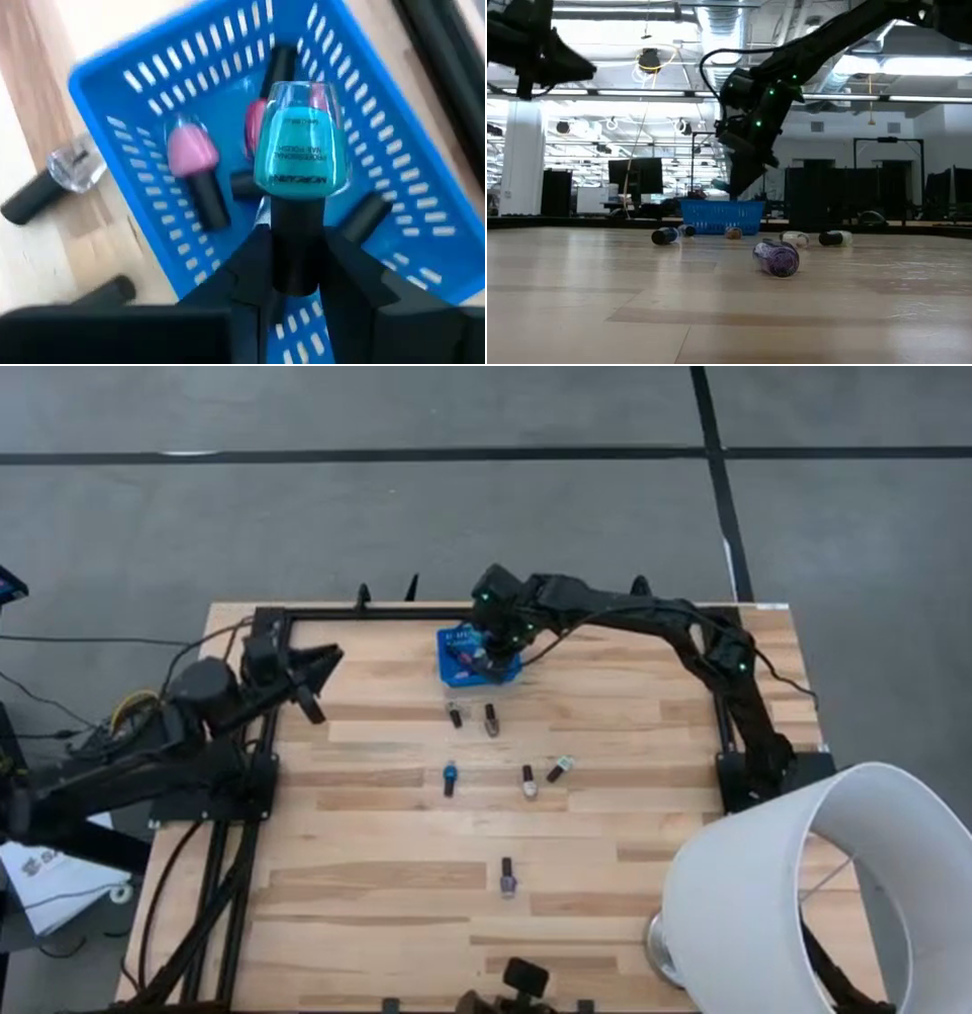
The teal nail polish bottle @ [301, 152] vs pixel [374, 162], which is nearer the lens?
=> the teal nail polish bottle @ [301, 152]
Give me the range from the camera to pixel [309, 144].
=> 8.1 centimetres
If I'm looking through this camera, how far away is pixel [198, 171]?
=> 16.7 centimetres
closer to camera: pixel [343, 37] or pixel [427, 293]?
=> pixel [427, 293]
Determine whether pixel [439, 254] or pixel [405, 50] is closer to the camera.
=> pixel [439, 254]
